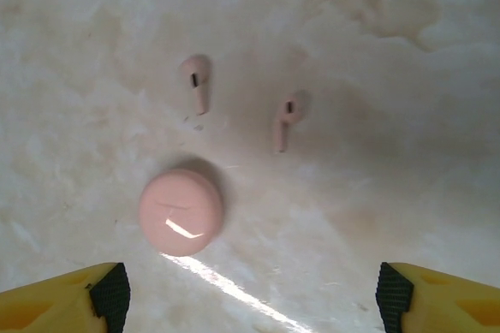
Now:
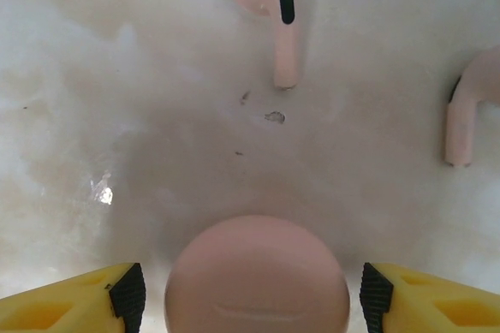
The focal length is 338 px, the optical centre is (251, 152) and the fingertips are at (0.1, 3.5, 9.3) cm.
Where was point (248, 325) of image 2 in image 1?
[169, 213]
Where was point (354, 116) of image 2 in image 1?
[232, 128]
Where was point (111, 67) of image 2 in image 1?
[135, 105]
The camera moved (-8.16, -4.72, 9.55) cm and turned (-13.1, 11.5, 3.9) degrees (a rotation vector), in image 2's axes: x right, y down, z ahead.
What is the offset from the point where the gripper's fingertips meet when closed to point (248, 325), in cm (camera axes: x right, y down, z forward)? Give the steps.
Match in image 1: (169, 213)
Lens distortion: small
Corrected for the turn = (169, 213) rotated by (13.1, -11.5, -3.9) degrees = (96, 145)
Disparity in y = 145 - 325 = -180 px
Pixels from centre = 145 - 152 = -7 px
Depth = (focal length * move down - pixels from centre * move ahead) / disparity = (338 * (-4.72) - (-7) * 9.55) / (-180) = (-1595.36 - (-66.85)) / (-180) = -1528.51 / (-180) = 8.5 cm
Right of the camera = (x - centre x) * depth / focal length = (248 - 251) * 8.5 / 338 = -0.1 cm
Down from the camera = (y - centre y) * depth / focal length = (325 - 152) * 8.5 / 338 = 4.4 cm
Offset = (right, down, depth) - fingertips = (-0.1, 4.4, 8.5) - (0.1, 3.5, 9.3) = (-0.2, 0.9, -0.8) cm
Between the fingers? yes
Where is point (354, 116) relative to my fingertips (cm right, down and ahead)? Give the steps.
Match in image 1: (232, 128)
Lens distortion: small
Corrected for the turn = (232, 128) rotated by (13.1, -11.5, -3.9) degrees = (155, 49)
Disparity in x = 155 - 354 = -199 px
Pixels from centre = 155 - 251 = -96 px
Depth = (focal length * move right - pixels from centre * move ahead) / disparity = (338 * (-8.16) - (-96) * 9.55) / (-199) = (-2758.08 - (-916.8)) / (-199) = -1841.28 / (-199) = 9.3 cm
Right of the camera = (x - centre x) * depth / focal length = (354 - 251) * 9.3 / 338 = 2.8 cm
Down from the camera = (y - centre y) * depth / focal length = (116 - 152) * 9.3 / 338 = -1.0 cm
Offset = (right, down, depth) - fingertips = (2.8, -1.0, 9.3) - (0.1, 3.5, 9.3) = (2.7, -4.5, 0.0) cm
Between the fingers? no
